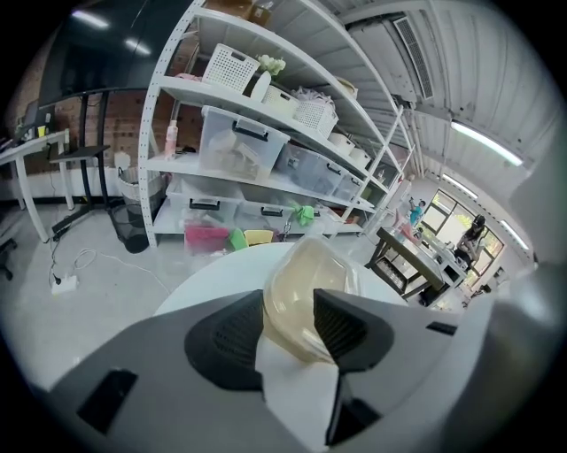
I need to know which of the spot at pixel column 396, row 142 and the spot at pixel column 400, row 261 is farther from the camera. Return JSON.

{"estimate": "spot at pixel column 400, row 261"}

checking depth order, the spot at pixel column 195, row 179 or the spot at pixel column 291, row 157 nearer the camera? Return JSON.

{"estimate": "spot at pixel column 195, row 179"}

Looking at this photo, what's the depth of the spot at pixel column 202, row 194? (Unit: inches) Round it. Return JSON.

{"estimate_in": 37}

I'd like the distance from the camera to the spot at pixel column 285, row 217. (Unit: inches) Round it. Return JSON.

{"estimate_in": 42}

